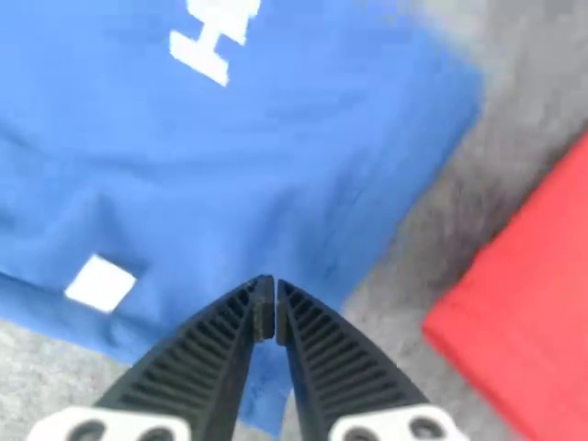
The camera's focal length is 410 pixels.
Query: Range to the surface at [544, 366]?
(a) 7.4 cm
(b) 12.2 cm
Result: b
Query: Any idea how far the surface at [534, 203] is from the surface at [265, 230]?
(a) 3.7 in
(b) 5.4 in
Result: a
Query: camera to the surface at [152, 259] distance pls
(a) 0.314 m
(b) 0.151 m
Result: b
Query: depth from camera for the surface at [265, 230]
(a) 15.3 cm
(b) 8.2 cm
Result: a
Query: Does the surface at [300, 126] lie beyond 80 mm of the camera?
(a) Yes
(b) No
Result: a
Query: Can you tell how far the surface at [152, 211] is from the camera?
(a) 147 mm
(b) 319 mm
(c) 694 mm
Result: a
